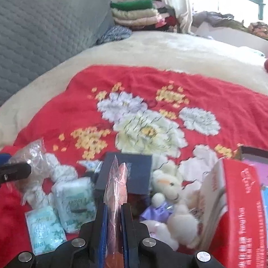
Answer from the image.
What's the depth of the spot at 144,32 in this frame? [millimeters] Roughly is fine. 1524 millimeters.
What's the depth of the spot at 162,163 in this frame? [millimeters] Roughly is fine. 318 millimeters.
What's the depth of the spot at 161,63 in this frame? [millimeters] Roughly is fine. 754 millimeters.
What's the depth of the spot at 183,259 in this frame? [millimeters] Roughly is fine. 60 millimeters.
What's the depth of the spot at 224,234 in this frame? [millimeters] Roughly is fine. 144 millimeters.
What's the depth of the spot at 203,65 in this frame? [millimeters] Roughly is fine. 772 millimeters.
